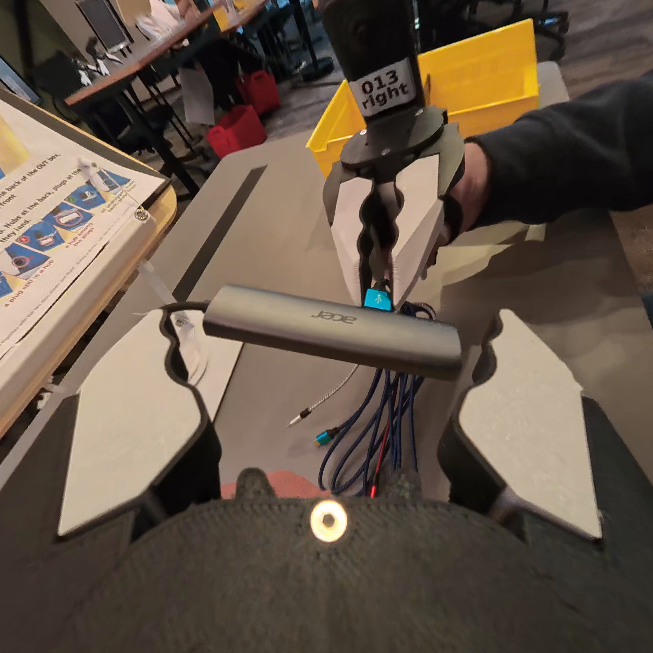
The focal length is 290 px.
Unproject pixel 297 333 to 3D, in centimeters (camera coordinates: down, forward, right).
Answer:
(0.3, 12.1, -1.2)

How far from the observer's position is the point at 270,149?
72.1 cm

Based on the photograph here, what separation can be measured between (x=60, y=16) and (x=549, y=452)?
8573 mm

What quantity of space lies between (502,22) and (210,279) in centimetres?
295.4

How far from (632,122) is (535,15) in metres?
2.826

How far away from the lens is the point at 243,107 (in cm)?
251.3

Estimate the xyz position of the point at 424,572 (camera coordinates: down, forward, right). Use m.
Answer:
(0.037, 0.044, 0.015)

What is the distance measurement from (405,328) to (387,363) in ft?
0.054

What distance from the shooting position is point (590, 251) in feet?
0.947

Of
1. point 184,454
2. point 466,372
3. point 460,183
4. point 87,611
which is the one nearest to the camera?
point 87,611

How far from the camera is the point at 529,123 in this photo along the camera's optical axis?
0.791ft

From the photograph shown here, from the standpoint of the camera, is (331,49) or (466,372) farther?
(331,49)

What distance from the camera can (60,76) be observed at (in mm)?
1985

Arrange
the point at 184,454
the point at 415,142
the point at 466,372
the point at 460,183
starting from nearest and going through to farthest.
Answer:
the point at 184,454, the point at 415,142, the point at 460,183, the point at 466,372

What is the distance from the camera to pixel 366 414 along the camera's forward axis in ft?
0.931

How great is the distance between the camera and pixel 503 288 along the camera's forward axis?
0.990 ft

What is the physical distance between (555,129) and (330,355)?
28.1 cm

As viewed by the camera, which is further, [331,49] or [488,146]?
[331,49]

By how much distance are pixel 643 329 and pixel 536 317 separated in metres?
0.073

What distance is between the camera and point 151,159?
3.582m

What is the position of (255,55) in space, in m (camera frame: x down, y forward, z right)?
(-2.517, 2.658, -0.654)

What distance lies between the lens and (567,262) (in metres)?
0.291

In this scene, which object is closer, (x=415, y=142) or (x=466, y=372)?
(x=415, y=142)
